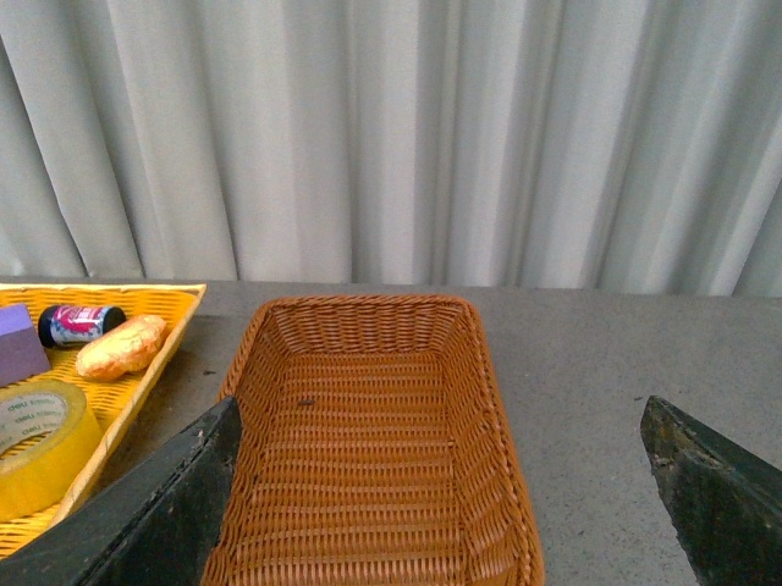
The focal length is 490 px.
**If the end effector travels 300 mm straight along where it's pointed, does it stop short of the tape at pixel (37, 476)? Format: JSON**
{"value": false}

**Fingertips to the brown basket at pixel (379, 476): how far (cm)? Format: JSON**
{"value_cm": 33.4}

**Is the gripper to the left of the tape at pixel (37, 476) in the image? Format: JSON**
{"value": false}

